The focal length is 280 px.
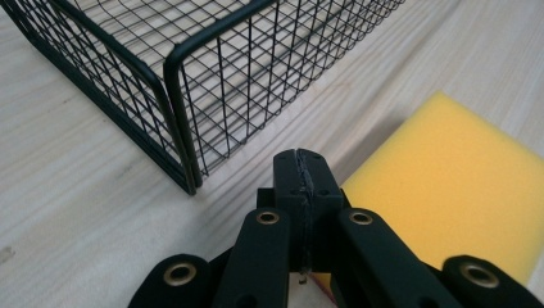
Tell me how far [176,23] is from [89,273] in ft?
0.52

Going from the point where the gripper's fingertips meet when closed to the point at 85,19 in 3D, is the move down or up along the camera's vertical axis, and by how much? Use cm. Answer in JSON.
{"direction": "up", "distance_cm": 4.2}

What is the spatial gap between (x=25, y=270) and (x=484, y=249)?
181 mm

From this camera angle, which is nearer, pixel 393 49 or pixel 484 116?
pixel 484 116

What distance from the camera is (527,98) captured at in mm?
187

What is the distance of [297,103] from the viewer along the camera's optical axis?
0.547ft

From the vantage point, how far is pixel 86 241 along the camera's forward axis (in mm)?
119

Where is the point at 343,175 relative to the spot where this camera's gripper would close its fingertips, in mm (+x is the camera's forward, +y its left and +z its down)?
(33, -28, 4)

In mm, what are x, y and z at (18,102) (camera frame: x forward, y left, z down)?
(150, 138, -28)

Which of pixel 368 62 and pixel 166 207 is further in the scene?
pixel 368 62

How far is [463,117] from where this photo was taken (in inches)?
5.41

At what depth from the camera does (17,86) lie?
155mm

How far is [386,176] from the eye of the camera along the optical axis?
0.12 meters

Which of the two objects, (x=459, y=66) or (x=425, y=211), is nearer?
(x=425, y=211)

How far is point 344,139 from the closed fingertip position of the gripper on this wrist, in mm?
56

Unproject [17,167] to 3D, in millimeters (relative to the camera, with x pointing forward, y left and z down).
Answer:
(133, 122, 6)

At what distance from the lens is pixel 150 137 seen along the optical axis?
14.1cm

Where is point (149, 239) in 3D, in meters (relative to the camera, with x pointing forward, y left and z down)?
(0.122, 0.054, 0.037)

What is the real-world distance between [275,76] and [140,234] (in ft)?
0.38

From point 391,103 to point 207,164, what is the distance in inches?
4.66

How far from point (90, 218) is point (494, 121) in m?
0.23

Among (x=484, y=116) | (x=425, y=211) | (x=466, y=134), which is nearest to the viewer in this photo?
(x=425, y=211)

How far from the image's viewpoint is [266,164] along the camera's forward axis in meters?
0.14

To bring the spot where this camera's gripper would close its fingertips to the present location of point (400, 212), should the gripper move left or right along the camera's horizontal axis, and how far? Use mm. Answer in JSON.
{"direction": "right", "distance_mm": 40}

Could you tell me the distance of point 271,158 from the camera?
147mm

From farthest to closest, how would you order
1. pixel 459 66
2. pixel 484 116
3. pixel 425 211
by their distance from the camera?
1. pixel 459 66
2. pixel 484 116
3. pixel 425 211
